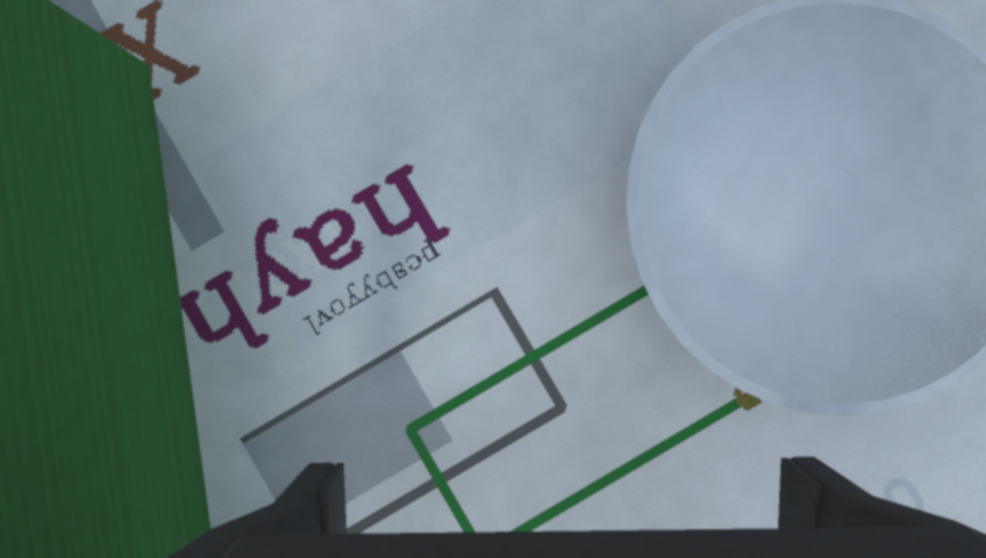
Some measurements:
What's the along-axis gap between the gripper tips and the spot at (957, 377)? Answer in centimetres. 1.0 centimeters
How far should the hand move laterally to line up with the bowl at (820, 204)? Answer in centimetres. right 7.9 centimeters
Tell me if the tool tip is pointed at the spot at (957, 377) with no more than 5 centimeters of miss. no
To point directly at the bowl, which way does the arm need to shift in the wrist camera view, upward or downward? up
